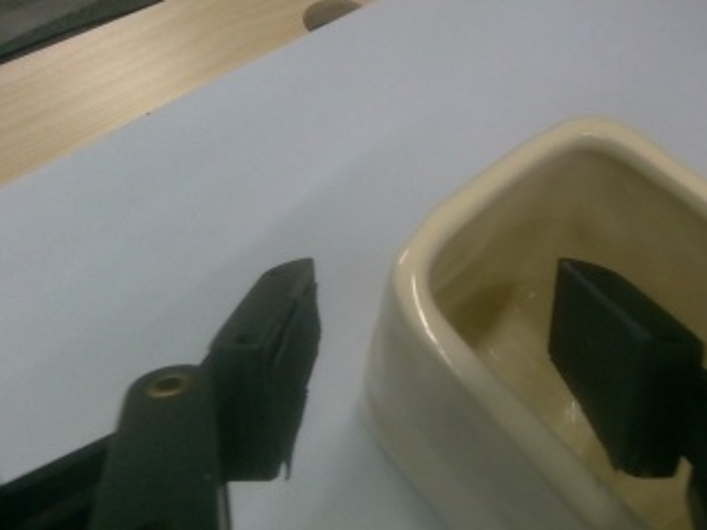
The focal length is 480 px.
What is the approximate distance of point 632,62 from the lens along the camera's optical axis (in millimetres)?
301

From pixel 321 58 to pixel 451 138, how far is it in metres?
0.091

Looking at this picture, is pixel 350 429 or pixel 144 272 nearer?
pixel 350 429

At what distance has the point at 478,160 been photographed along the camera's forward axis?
9.84 inches

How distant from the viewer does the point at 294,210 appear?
0.227m

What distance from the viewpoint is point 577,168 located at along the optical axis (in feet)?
0.397

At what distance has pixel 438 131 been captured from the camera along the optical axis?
0.258 meters

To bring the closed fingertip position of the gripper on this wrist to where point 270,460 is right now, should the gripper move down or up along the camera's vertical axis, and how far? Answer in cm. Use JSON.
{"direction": "down", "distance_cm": 2.2}

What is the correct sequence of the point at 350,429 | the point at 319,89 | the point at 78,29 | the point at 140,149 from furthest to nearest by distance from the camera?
1. the point at 78,29
2. the point at 319,89
3. the point at 140,149
4. the point at 350,429

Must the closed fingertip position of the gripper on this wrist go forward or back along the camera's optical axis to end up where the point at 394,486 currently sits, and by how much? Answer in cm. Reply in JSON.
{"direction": "forward", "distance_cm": 5.9}

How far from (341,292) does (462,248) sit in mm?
98

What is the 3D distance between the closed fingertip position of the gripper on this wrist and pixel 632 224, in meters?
0.063

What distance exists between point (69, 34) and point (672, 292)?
153.7 cm

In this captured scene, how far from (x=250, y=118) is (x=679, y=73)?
10.93 inches

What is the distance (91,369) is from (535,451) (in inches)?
6.63

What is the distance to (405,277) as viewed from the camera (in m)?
0.092

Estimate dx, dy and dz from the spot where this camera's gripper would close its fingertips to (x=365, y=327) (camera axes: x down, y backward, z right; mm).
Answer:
(19, -89, -13)

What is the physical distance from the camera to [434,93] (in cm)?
27.2

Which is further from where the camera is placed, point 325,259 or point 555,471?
point 325,259

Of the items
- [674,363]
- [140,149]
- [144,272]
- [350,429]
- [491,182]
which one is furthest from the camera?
[140,149]

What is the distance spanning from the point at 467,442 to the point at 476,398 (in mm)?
19

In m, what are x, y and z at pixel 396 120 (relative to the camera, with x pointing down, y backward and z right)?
(-0.079, -0.260, 0.024)

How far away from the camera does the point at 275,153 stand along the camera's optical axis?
243 millimetres

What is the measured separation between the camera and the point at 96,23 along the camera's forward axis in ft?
4.307

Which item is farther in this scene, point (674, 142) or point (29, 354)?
point (674, 142)

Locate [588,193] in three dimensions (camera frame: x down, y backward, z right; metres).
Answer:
(-0.020, -0.128, 0.065)

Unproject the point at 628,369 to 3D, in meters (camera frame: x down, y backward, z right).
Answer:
(0.017, -0.072, 0.043)
